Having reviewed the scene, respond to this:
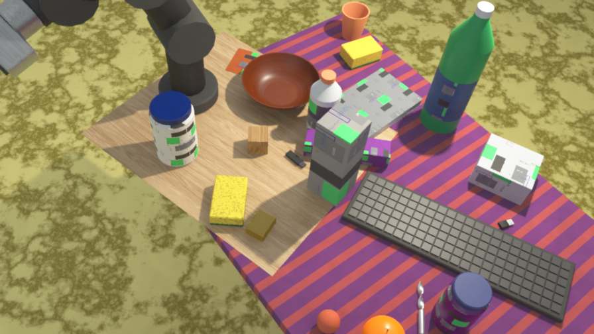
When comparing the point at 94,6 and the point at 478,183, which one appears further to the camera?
the point at 478,183

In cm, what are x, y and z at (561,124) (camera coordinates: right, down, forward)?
(111.1, -17.9, 228.1)

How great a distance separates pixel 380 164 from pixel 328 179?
15.9 centimetres

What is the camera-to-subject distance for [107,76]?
2263 mm

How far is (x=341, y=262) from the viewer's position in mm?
1016

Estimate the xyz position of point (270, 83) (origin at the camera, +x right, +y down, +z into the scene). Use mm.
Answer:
(-62, -197, 1277)

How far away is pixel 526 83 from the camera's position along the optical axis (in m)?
2.415

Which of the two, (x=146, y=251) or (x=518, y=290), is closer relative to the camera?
(x=518, y=290)

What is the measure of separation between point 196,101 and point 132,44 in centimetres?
136.4

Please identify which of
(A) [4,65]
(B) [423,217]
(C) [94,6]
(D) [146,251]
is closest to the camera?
(A) [4,65]

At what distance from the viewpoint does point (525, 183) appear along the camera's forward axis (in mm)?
1082

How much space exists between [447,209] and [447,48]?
320 mm

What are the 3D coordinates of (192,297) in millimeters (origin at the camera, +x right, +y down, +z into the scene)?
(-329, 411, 1715)

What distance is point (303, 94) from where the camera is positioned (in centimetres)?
125.7

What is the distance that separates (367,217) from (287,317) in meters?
0.255

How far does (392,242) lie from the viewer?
1043 mm

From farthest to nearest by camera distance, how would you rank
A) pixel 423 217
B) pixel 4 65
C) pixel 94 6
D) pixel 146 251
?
pixel 146 251
pixel 423 217
pixel 94 6
pixel 4 65

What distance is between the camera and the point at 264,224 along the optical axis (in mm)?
1030

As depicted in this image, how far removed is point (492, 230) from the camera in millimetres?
1061

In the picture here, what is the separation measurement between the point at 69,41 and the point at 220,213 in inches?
67.48

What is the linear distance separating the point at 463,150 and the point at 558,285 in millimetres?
345

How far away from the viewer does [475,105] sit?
231.3cm
